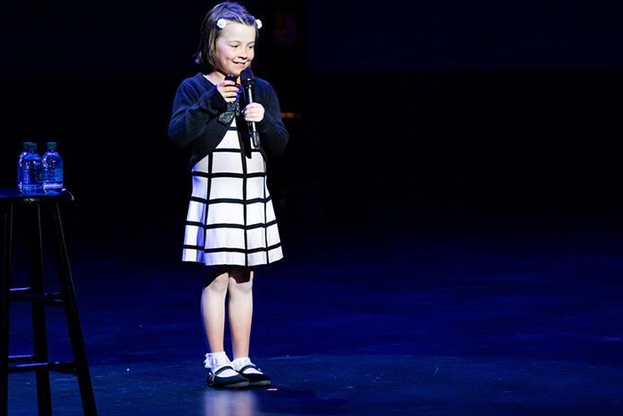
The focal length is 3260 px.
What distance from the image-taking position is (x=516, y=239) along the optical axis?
1621cm

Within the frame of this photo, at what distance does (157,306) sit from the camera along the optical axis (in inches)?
471

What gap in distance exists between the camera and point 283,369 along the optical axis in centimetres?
939

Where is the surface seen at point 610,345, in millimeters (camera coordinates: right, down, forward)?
(922, 423, 10042)

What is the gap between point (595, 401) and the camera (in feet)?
27.0

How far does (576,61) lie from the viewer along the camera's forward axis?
21384 mm

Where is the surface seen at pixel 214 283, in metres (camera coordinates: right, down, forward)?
(-0.26, 0.20, 8.87)

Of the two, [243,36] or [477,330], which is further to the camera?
[477,330]

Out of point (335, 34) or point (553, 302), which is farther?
point (335, 34)

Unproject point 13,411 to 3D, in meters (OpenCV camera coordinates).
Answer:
(-0.74, 0.51, 8.13)

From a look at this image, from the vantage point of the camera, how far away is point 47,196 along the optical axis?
748 cm

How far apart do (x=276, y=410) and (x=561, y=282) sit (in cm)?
510

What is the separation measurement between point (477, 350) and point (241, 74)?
5.81 feet

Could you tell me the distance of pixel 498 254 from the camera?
1501cm

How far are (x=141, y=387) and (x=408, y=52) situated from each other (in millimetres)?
12673

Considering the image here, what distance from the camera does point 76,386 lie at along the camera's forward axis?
8.78 metres

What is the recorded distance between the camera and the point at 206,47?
344 inches

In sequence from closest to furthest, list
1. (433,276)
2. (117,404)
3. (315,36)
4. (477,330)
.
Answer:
(117,404) → (477,330) → (433,276) → (315,36)

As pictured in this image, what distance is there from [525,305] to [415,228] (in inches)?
226

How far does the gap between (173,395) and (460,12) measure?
1281 cm

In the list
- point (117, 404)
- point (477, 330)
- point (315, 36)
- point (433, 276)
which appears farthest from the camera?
point (315, 36)

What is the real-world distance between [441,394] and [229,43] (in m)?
1.08

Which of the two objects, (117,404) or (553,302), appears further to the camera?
(553,302)
